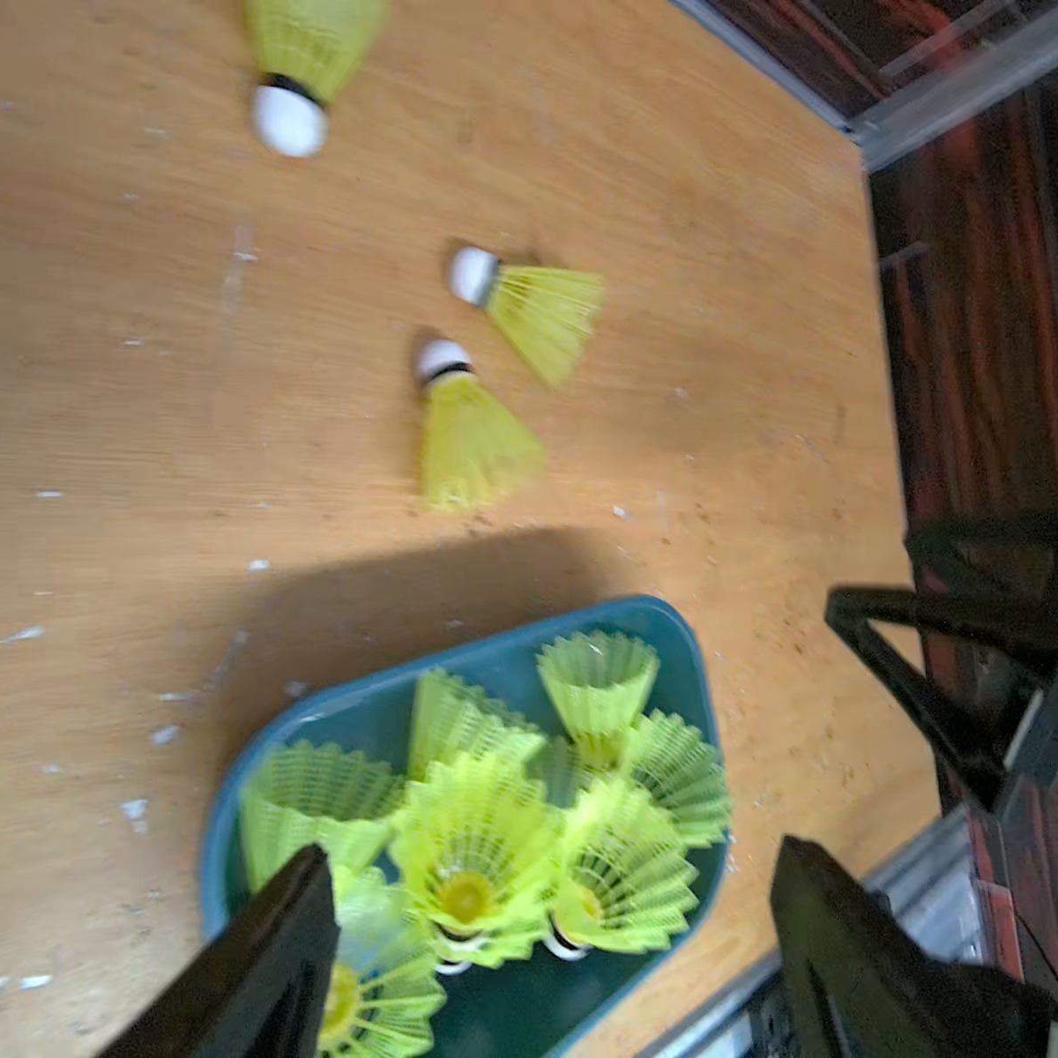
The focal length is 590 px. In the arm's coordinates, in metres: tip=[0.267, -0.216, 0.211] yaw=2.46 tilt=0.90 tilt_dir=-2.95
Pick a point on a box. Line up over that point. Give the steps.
Box: pixel (247, 778)
Spot straight below the gripper: (239, 731)
Offset right in the picture ≈ -0.010 m
Offset up in the picture ≈ -0.007 m
Picture right, in the arm's axes = (cos(yaw), sin(yaw)) = (cos(2.46), sin(2.46)) = (-0.777, 0.630)
Picture up, in the arm's axes = (-sin(yaw), cos(yaw)) = (-0.630, -0.777)
Move = offset right · picture right + offset up · picture up = -0.010 · (-0.777, 0.630) + (-0.007) · (-0.630, -0.777) = (0.012, -0.001) m
New position = tip + move = (0.267, -0.216) + (0.012, -0.001) = (0.279, -0.217) m
Length of the move = √(0.012² + (-0.001)²) = 0.012 m
Already lined up (within 0.02 m)? 0.012 < 0.02, so yes
